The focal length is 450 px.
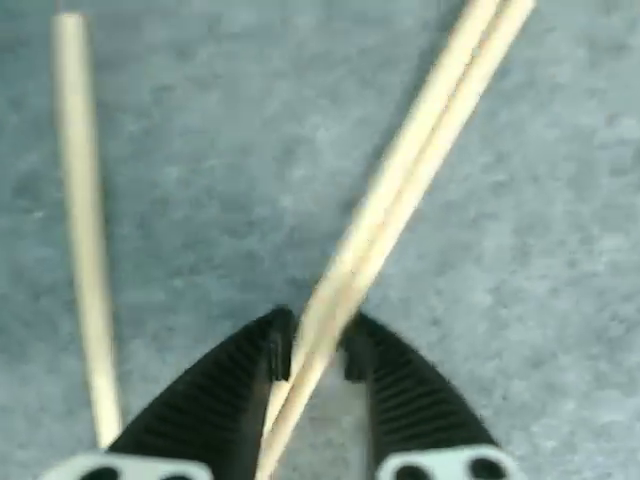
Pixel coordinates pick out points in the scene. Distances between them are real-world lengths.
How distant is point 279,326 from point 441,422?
0.160ft

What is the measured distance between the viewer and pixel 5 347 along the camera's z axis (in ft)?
0.490

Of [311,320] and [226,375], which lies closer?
[226,375]

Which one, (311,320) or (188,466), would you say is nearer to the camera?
(188,466)

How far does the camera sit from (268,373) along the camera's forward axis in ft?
0.368

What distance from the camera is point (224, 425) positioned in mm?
87

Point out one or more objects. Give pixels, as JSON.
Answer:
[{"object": "single chopstick", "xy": [85, 229]}]

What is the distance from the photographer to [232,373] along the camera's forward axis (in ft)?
0.330

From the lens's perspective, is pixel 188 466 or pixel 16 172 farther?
pixel 16 172

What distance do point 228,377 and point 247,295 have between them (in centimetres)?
4.6

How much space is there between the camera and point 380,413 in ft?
0.293

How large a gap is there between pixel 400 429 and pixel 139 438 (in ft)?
0.157

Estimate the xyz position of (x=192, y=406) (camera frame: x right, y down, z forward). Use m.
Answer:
(-0.028, 0.033, 0.090)

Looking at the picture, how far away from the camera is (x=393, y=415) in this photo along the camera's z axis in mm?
89

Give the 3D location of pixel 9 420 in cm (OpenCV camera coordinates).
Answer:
(-11.6, 6.4, 16.0)

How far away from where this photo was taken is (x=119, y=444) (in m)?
0.080

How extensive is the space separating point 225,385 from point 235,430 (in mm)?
13

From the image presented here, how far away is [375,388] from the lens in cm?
9.6
